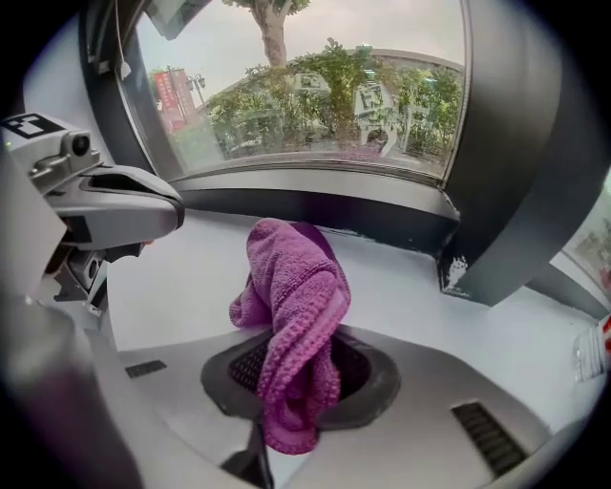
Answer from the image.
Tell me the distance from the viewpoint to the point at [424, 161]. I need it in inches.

Looks like 5.2 inches.

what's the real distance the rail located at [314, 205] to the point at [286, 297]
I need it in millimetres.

Around 106 millimetres.

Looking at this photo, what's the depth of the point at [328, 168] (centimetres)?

About 18.3 centimetres from the camera.

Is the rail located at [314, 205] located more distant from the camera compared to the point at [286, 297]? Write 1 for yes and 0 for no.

1

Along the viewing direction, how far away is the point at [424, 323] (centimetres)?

The point at [424, 323] sits about 9.1 centimetres away.

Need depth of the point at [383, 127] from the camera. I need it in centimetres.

It's roughly 13.1 centimetres from the lens.

